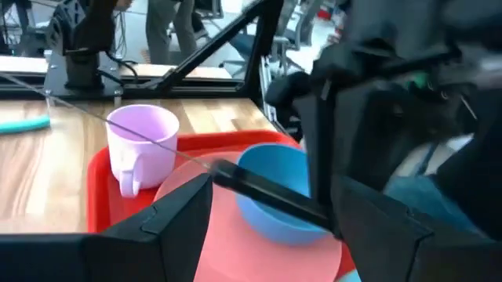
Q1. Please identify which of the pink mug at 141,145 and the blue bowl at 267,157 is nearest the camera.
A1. The pink mug.

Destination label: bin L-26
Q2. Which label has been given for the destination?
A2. The destination label is bin L-26.

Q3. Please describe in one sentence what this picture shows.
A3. Black robotic equipment is positioned over a wooden table where a pink mug, a blue bowl and a pink plate sit in a red tray, with office chairs in the background.

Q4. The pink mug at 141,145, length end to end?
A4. 4.4 inches.

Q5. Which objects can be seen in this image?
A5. A pink mug, a blue bowl, a pink plate, a red tray, a teal object and black robotic equipment are visible.

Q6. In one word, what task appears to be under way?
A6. Tidying

